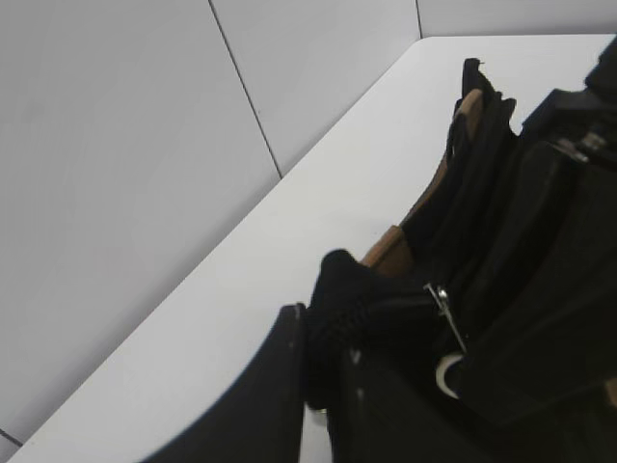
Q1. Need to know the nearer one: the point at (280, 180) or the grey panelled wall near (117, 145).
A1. the grey panelled wall near (117, 145)

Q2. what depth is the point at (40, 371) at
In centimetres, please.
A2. around 44.6 centimetres

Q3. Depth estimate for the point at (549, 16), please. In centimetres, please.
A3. around 71.0 centimetres

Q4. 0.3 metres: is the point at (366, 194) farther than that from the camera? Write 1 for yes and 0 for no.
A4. 1

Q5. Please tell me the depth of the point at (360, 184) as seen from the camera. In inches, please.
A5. around 21.8 inches

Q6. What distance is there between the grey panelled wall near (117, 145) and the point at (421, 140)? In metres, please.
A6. around 0.350 metres

